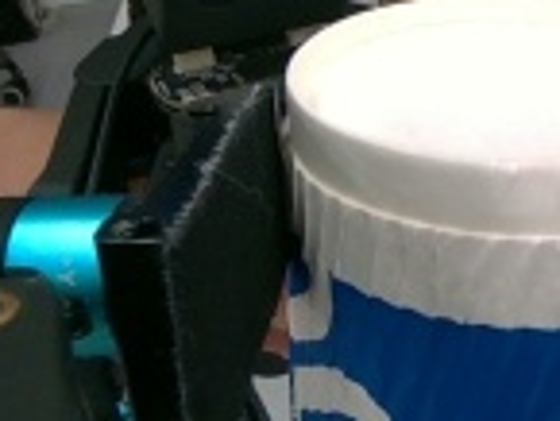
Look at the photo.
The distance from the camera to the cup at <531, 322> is 7.7 cm.
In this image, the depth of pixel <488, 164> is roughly 7.4 cm.
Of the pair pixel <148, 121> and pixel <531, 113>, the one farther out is pixel <148, 121>.
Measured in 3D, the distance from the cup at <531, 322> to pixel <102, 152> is 11.8 cm.
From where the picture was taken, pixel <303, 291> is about 9.8 cm away.
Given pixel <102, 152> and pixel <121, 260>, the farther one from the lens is pixel <102, 152>.
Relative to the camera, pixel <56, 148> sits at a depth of 17.8 cm.
